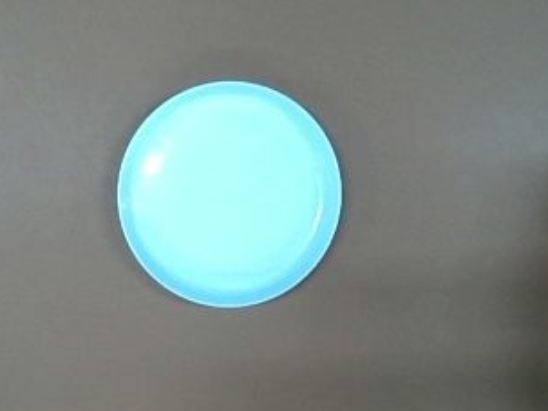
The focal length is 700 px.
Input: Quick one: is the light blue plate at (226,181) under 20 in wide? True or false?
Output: true
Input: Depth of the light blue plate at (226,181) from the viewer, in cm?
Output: The camera is 59.1 cm from the light blue plate at (226,181).
